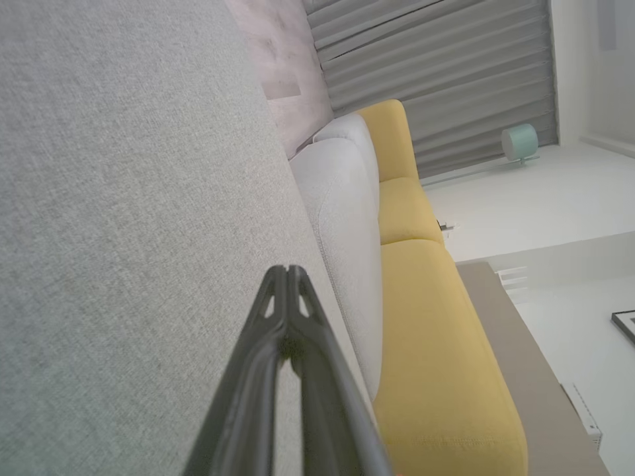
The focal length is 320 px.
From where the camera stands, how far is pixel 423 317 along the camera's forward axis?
1149mm

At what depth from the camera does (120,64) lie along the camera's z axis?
0.166 metres

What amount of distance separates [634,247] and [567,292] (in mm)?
392

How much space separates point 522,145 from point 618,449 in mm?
2453

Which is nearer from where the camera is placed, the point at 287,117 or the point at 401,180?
the point at 287,117

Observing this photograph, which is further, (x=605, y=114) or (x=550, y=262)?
(x=605, y=114)

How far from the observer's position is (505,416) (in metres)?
0.793

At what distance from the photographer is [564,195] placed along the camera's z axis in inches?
92.55

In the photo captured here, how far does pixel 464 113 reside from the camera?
339.6 centimetres

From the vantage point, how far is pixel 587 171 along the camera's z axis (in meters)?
2.612

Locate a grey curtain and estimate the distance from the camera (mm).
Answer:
(438, 67), 3254 mm

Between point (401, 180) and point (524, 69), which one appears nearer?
point (401, 180)

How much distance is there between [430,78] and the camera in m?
3.305

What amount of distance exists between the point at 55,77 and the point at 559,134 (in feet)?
13.483

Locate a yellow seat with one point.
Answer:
[431, 344]

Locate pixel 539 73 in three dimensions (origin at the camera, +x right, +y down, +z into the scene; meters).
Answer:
(2.051, -1.526, 3.174)

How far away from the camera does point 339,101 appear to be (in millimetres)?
3500

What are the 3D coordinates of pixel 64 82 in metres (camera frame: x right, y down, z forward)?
(-0.111, -0.069, 0.131)

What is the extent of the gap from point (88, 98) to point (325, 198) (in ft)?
2.041
